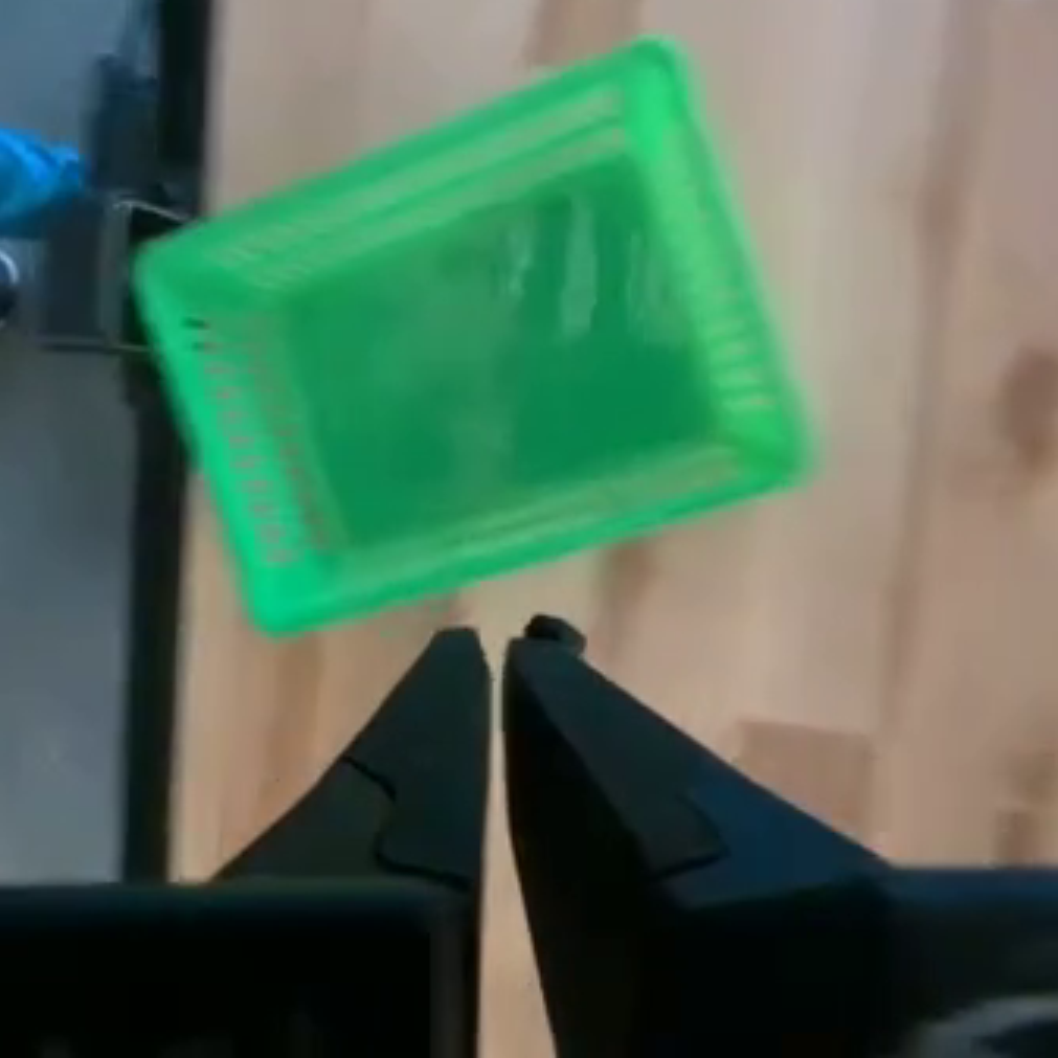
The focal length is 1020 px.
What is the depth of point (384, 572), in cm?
29.3
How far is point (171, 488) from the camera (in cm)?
34.9
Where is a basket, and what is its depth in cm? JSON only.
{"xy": [472, 337], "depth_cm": 31.2}
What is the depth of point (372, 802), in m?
0.068
